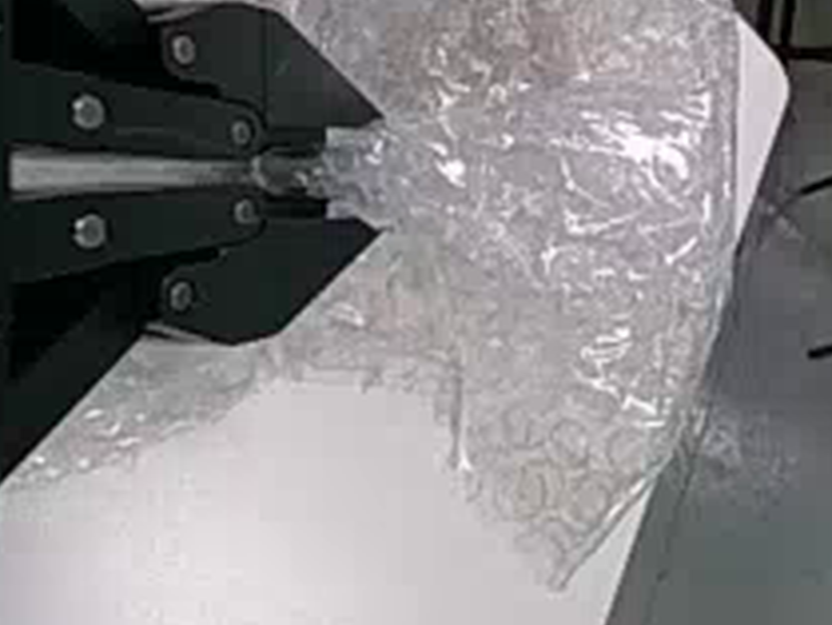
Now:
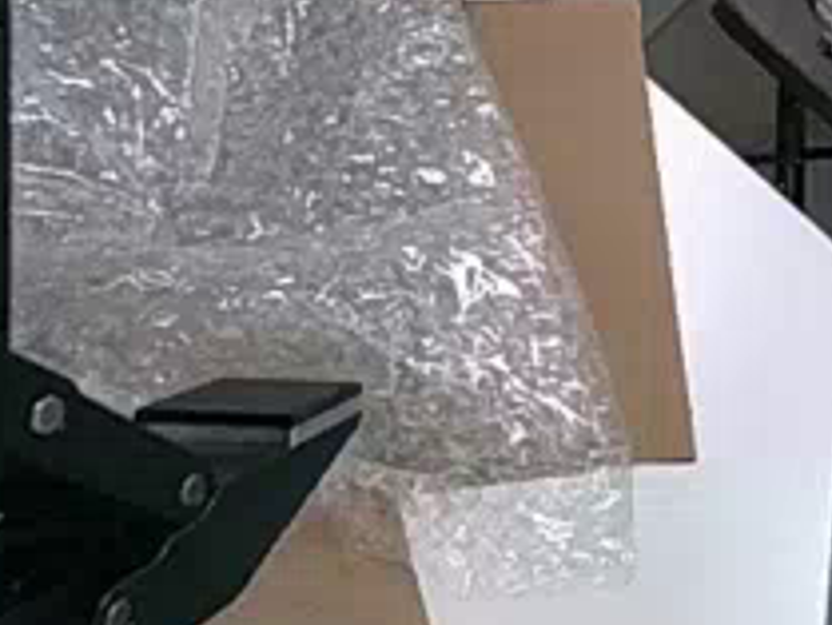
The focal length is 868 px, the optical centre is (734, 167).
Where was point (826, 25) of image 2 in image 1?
out of view
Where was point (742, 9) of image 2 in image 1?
out of view
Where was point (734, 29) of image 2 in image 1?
out of view
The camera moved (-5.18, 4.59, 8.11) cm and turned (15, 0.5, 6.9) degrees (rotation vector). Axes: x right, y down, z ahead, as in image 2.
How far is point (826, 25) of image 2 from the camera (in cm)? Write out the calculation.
Same point in image 1: out of view, so can't triangulate
Depth by eye ≈ 149.0 cm
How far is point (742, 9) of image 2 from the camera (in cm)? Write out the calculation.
Same point in image 1: out of view, so can't triangulate
Depth by eye ≈ 128.3 cm
